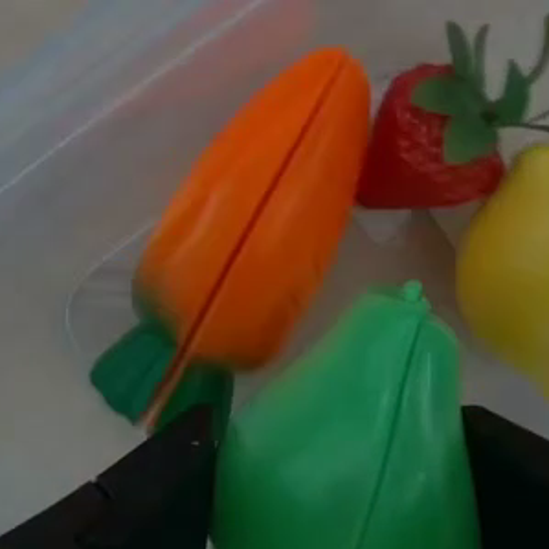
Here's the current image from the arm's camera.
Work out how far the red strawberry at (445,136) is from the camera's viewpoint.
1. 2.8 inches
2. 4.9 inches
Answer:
2
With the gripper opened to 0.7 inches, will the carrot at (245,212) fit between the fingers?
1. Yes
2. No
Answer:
2
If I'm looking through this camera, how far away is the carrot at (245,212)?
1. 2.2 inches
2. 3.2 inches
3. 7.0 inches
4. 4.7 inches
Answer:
4
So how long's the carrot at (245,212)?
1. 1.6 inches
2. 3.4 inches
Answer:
2
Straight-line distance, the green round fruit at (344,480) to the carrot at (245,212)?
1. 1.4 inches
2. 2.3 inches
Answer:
2
